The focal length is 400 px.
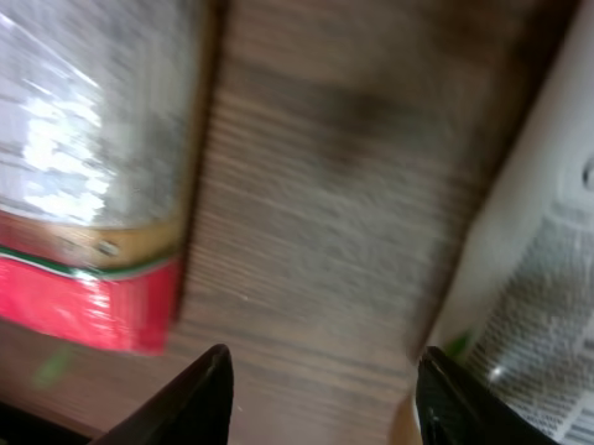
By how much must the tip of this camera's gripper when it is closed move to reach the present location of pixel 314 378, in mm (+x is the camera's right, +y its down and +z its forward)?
(2, 33, 77)

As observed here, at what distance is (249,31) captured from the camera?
10.0 cm

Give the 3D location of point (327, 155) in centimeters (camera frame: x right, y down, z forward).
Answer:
(0.9, -1.9, 11.2)

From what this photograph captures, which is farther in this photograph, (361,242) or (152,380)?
(152,380)

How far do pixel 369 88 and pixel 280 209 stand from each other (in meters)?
0.047

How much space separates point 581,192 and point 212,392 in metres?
0.084

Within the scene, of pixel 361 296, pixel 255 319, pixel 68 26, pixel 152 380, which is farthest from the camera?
pixel 152 380

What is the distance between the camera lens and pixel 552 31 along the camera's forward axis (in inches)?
3.11

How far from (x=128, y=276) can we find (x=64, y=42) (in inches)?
2.70

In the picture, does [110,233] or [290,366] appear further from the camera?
[290,366]

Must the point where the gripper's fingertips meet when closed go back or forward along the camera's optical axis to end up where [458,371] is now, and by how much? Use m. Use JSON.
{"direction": "back", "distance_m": 0.018}

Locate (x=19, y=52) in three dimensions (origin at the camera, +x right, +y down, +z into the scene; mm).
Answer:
(-54, -33, 81)

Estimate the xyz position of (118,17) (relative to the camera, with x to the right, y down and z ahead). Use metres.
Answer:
(-0.035, -0.040, 0.080)

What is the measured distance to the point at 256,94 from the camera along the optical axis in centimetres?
10.9

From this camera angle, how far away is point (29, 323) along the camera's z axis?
13.8 centimetres

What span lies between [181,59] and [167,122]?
0.052 feet

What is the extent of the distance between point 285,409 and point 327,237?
0.108m

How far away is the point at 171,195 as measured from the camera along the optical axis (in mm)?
117

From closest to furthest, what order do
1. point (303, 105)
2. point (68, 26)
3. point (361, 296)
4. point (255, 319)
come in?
point (68, 26) < point (303, 105) < point (361, 296) < point (255, 319)

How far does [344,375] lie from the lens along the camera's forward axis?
16.4 cm

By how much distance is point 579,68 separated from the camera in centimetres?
7.3

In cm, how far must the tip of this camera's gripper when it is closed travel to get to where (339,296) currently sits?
4.7

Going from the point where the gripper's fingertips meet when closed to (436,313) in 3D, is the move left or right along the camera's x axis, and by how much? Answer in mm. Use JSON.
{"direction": "right", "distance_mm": 40}

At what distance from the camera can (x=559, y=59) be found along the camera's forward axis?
0.079 metres

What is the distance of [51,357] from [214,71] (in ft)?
0.701

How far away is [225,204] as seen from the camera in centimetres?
13.3

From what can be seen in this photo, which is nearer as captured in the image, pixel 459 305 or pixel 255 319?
pixel 459 305
